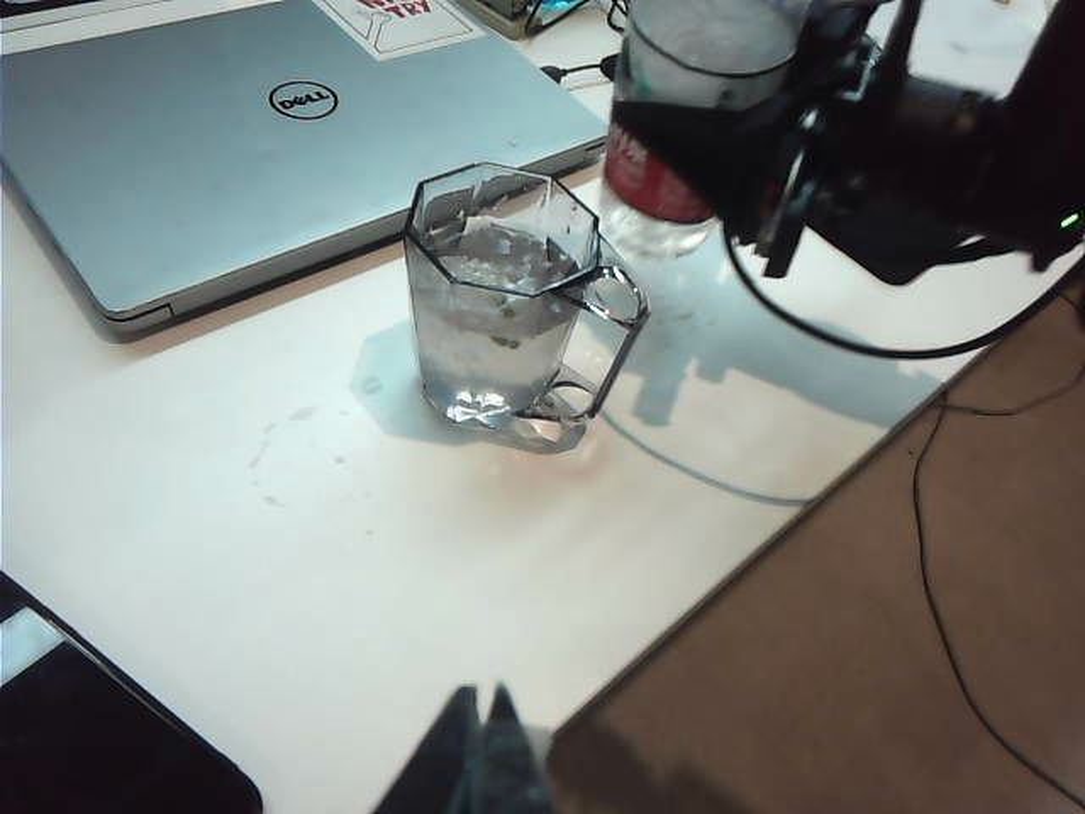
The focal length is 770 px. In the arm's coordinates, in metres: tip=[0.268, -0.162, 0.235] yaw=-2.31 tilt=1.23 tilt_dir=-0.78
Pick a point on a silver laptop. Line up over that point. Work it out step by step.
Silver laptop: pixel (221, 143)
Spot straight below the gripper: below the picture
Offset right in the picture ≈ -0.167 m
Offset up in the picture ≈ 0.362 m
Picture right, in the arm's axes = (cos(yaw), sin(yaw)) = (cos(-2.31), sin(-2.31)) = (-0.674, -0.739)
Picture up, in the arm's axes = (-sin(yaw), cos(yaw)) = (0.739, -0.674)
Move = offset right × picture right + offset up × picture up = -0.167 × (-0.674, -0.739) + 0.362 × (0.739, -0.674) = (0.380, -0.121) m
Goal = tip + move = (0.268, -0.162) + (0.380, -0.121) = (0.648, -0.283) m
Length of the move = √(0.380² + (-0.121)²) = 0.399 m
Lined up to begin with (within 0.02 m)? 0.399 ≥ 0.02, so no
